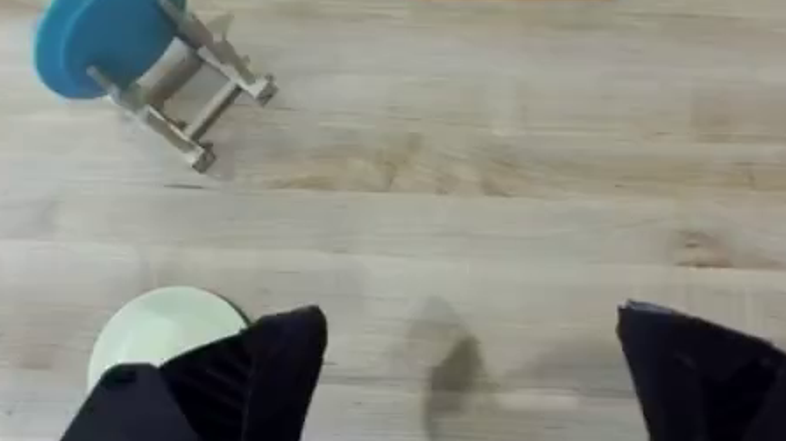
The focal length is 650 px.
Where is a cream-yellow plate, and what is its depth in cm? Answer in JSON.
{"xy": [175, 318], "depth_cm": 44.2}
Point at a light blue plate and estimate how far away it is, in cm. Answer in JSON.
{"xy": [104, 30], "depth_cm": 40.0}
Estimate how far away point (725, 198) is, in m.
0.450
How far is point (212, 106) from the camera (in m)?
0.469
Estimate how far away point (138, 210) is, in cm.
46.5
